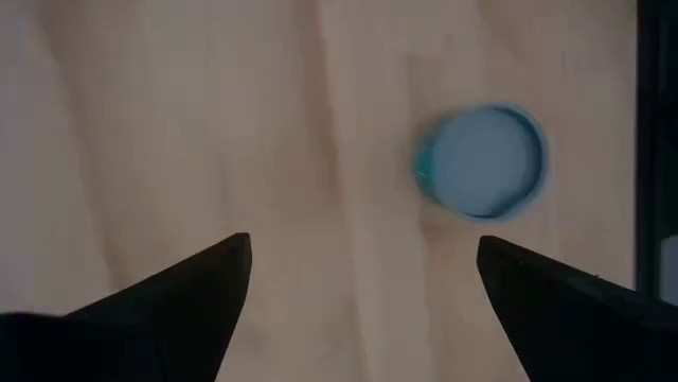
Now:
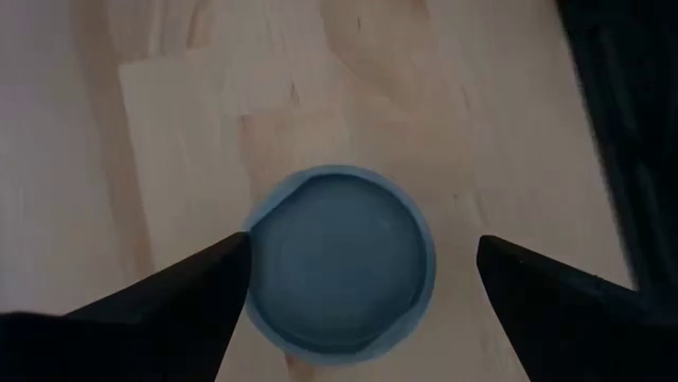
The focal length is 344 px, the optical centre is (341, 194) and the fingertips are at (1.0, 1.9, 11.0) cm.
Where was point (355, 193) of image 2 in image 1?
[499, 121]
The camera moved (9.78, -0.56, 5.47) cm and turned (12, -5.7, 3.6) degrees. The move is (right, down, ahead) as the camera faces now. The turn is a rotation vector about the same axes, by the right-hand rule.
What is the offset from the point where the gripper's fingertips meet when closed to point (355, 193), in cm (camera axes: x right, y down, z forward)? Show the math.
Same point in image 1: (499, 121)
Lens distortion: small
With the camera's turn undone = (499, 121) rotated by (-12, 5.7, -3.6) degrees = (535, 181)
Disparity in x = 535 - 355 = 180 px
Pixels from centre = 535 - 341 = 194 px
Depth = (focal length * move right - pixels from centre * move ahead) / disparity = (344 * 9.78 - 194 * 5.47) / 180 = (3364.32 - 1061.18) / 180 = 2303.14 / 180 = 12.8 cm
Right of the camera = (x - centre x) * depth / focal length = (355 - 341) * 12.8 / 344 = 0.5 cm
Down from the camera = (y - centre y) * depth / focal length = (193 - 194) * 12.8 / 344 = 0.0 cm
Offset = (right, down, depth) - fingertips = (0.5, 0.0, 12.8) - (1.0, 1.9, 11.0) = (-0.5, -1.9, 1.8) cm
Between the fingers? no
